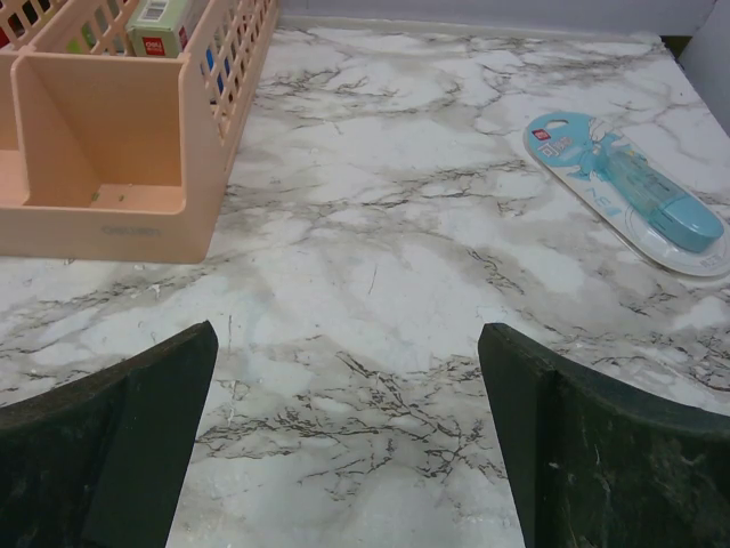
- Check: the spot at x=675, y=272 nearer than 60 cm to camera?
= Yep.
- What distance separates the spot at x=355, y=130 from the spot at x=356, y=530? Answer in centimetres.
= 26.4
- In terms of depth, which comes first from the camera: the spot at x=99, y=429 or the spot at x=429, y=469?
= spot at x=99, y=429
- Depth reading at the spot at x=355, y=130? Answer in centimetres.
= 33.8
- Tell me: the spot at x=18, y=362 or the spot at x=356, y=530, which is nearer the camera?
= spot at x=356, y=530
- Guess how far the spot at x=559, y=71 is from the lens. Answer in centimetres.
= 39.9
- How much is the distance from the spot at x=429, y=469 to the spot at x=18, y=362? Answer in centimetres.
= 20.8
